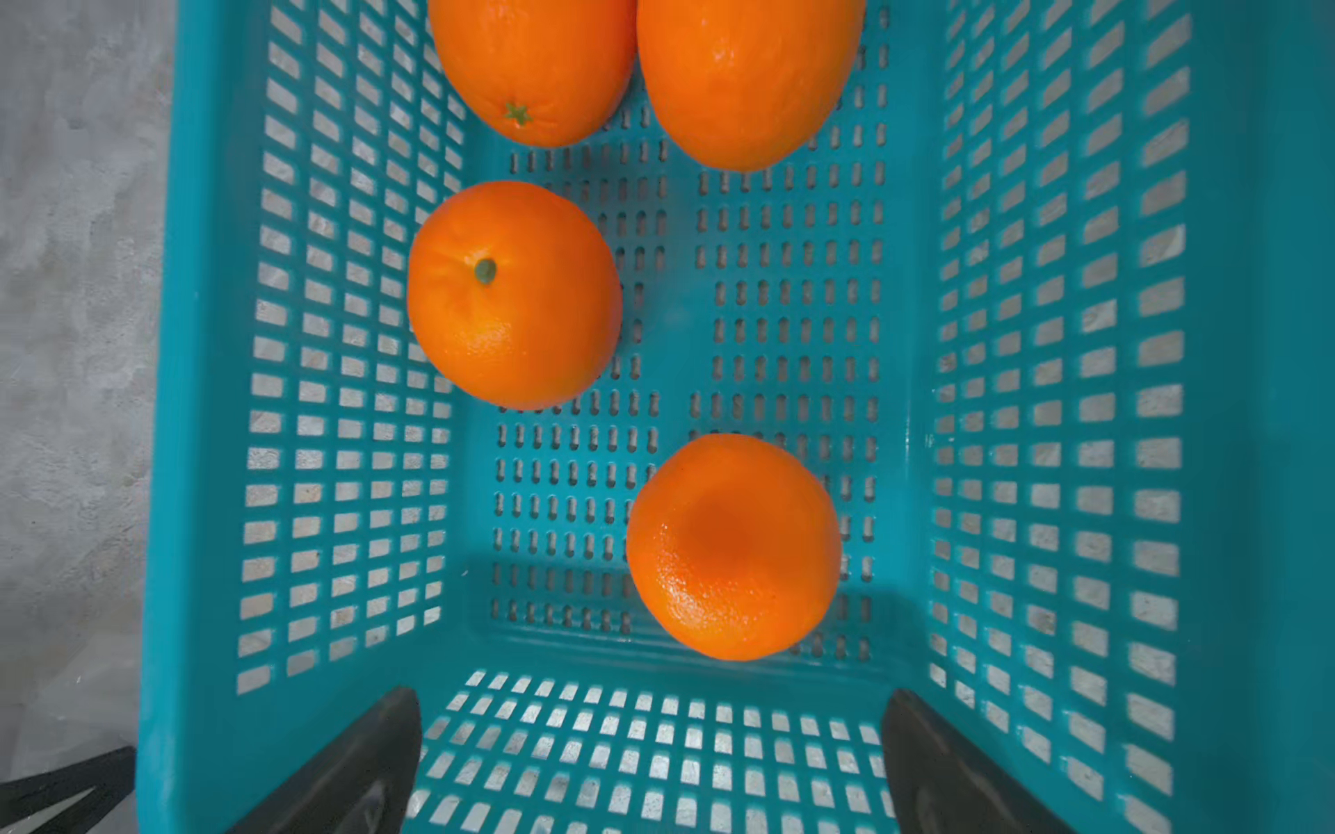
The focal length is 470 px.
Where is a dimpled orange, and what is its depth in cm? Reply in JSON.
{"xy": [734, 544], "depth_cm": 14.4}
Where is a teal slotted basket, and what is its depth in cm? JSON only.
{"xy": [202, 433], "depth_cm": 13.0}
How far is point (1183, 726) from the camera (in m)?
0.099
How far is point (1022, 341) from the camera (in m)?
0.143
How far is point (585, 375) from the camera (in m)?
0.177
